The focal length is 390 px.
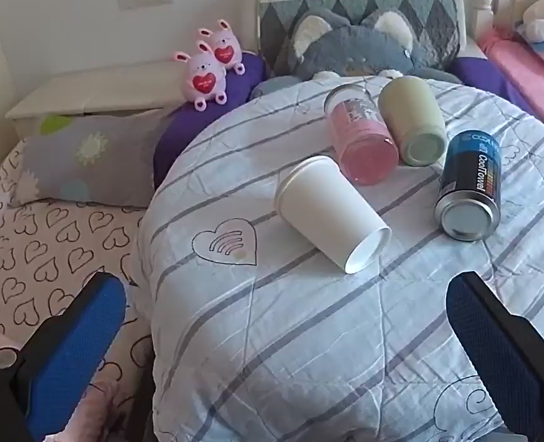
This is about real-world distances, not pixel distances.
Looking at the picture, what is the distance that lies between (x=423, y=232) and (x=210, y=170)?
259 mm

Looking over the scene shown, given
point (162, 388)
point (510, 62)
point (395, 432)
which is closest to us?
point (395, 432)

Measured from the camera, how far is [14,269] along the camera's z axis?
0.962 m

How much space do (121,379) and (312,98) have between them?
668 millimetres

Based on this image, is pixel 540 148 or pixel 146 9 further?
pixel 146 9

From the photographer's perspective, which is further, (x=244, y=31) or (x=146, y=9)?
(x=146, y=9)

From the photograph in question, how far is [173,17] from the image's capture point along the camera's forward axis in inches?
54.29

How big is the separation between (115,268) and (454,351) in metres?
0.869

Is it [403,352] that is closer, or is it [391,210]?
[403,352]

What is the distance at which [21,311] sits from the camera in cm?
85.4

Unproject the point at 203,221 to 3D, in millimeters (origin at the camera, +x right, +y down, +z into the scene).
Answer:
(-72, 1, 405)

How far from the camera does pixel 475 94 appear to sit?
0.555m

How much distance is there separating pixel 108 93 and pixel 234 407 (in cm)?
137.4

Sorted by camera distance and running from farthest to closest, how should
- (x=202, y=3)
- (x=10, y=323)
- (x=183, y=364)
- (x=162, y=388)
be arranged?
(x=202, y=3) → (x=10, y=323) → (x=162, y=388) → (x=183, y=364)

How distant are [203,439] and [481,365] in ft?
1.100

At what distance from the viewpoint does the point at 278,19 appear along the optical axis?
1.133 metres

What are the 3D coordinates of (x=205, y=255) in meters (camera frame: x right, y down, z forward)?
(-0.064, 0.034, 0.369)

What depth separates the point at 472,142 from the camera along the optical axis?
36.0cm

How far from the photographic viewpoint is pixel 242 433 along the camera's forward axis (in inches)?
12.91

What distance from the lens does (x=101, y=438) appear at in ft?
1.921

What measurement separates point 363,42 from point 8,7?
5.722ft

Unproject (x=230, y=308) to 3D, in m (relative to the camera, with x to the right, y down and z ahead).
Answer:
(-0.035, 0.075, 0.325)

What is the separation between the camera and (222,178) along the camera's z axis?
458 millimetres
